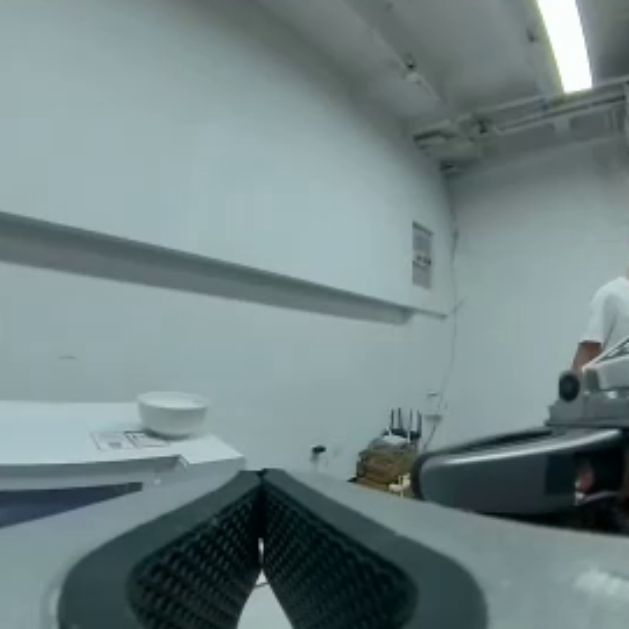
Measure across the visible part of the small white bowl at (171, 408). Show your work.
Real size ≈ 8.9 cm
Edge pixels: (138, 415), (206, 415)
Apparent size = 206 − 138 = 68 px
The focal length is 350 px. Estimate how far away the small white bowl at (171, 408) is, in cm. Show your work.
Depth = focal length × real size ÷ apparent size = 350 × 8.9 ÷ 68 = 45.8 cm
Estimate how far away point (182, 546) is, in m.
0.067
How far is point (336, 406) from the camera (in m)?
2.349
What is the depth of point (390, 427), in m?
2.772
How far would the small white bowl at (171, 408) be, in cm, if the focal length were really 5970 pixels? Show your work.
Depth = focal length × real size ÷ apparent size = 5970 × 8.9 ÷ 68 = 781.4 cm
